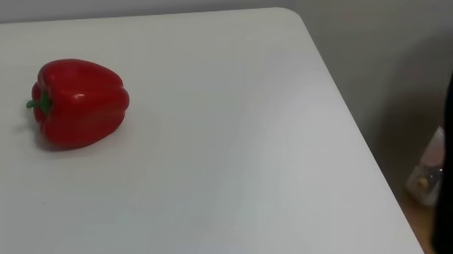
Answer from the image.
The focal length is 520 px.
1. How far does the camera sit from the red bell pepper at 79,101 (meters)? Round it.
0.48 meters.
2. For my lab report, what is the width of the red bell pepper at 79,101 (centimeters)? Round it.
9 centimeters.
